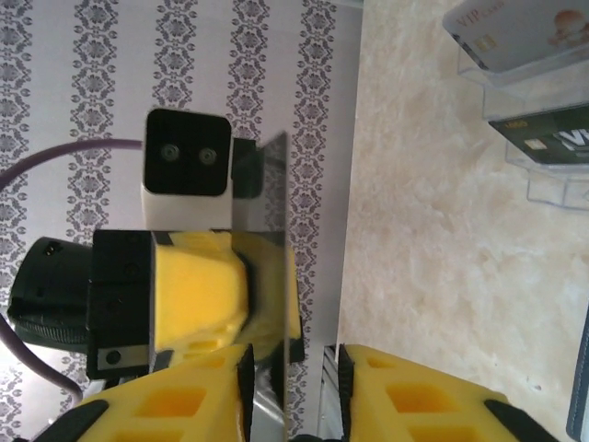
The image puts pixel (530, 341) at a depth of 27 centimetres.
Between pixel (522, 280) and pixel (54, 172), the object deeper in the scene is pixel (54, 172).
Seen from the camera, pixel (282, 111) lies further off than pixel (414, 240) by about 27 centimetres.
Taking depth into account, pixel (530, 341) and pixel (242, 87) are 61 centimetres apart.
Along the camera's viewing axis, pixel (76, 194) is 64 centimetres out.
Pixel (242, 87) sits 69 centimetres from the camera.
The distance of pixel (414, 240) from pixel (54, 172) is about 61 centimetres.
